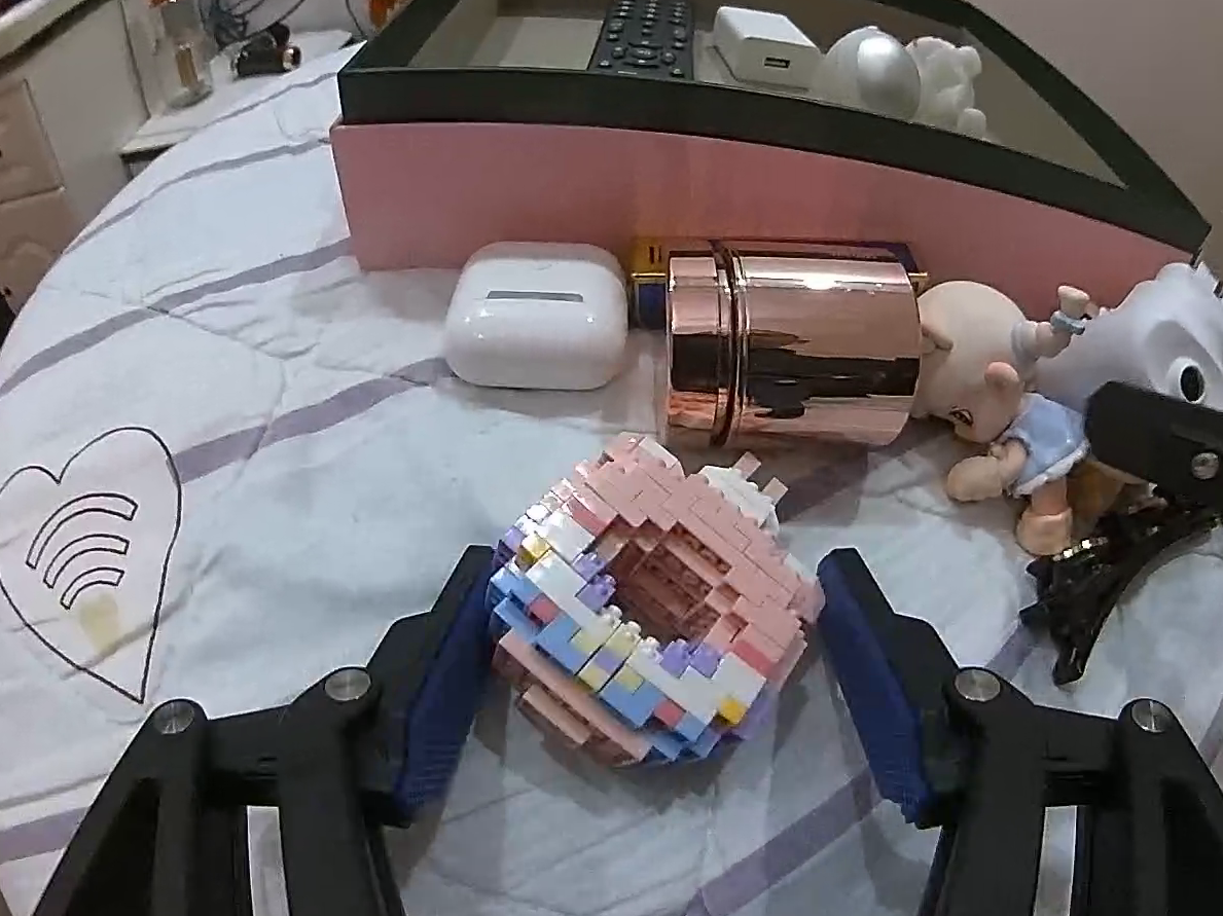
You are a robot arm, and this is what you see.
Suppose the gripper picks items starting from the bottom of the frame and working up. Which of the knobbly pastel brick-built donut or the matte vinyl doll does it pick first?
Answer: the knobbly pastel brick-built donut
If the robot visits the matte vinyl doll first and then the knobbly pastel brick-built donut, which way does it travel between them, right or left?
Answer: left
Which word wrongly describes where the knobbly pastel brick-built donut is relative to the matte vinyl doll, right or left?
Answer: right
